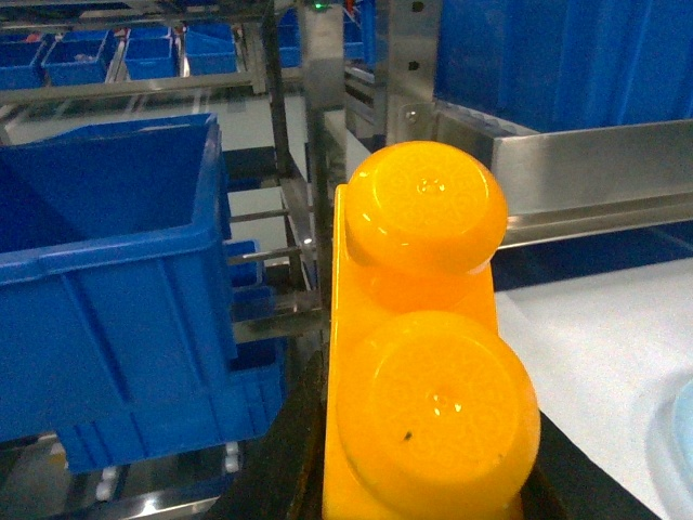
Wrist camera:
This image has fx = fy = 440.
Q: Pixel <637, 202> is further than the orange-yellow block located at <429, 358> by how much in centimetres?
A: 36.5 centimeters
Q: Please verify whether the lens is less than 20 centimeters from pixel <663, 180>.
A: No
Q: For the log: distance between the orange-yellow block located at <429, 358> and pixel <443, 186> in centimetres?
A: 2.5 centimeters
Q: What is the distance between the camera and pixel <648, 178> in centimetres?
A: 39.5 centimeters
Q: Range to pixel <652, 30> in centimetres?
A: 34.5 centimeters
